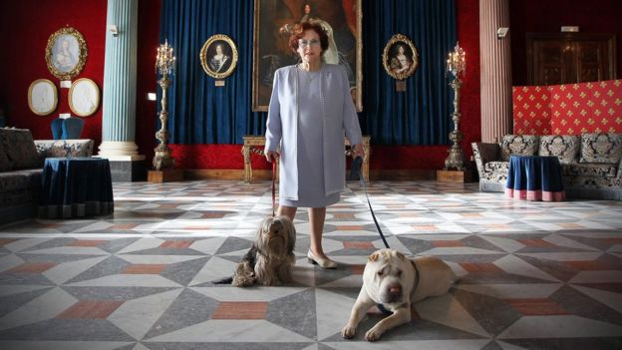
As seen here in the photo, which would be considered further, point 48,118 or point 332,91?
point 48,118

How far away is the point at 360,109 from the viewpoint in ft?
27.4

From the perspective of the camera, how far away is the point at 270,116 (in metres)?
2.07

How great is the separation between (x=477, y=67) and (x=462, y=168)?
256 cm

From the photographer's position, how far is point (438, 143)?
865 cm

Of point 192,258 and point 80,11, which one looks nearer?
point 192,258

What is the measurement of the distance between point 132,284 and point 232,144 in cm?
700

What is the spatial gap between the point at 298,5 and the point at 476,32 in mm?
4209

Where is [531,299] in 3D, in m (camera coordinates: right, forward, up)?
(0.96, 1.62, -0.54)

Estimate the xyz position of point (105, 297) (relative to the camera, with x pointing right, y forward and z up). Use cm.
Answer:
(-91, 164, -54)

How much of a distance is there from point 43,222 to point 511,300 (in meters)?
3.89

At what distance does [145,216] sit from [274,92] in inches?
95.8

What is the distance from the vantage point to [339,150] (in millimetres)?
2004

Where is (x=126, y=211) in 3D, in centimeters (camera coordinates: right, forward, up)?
(-203, 408, -41)

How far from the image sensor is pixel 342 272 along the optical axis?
2.02 m

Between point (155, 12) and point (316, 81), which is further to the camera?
point (155, 12)

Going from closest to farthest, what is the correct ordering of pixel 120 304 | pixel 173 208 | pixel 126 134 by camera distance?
1. pixel 120 304
2. pixel 173 208
3. pixel 126 134

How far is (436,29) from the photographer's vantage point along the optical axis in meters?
8.68

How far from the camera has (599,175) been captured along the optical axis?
5391 millimetres

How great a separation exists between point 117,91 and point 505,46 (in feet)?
27.6

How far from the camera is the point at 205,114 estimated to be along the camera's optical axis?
8.60 metres

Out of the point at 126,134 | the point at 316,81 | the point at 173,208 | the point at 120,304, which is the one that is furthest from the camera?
the point at 126,134

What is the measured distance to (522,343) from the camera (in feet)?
4.04
